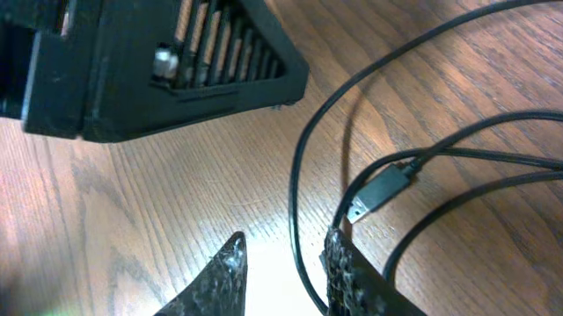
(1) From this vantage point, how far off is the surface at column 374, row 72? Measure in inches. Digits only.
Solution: 7.0
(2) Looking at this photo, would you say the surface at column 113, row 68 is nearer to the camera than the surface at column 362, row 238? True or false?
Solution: True.
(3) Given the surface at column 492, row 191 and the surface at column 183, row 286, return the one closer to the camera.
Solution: surface at column 492, row 191
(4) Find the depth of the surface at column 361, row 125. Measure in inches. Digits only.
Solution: 6.9
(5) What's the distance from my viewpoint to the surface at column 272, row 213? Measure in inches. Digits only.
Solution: 7.4
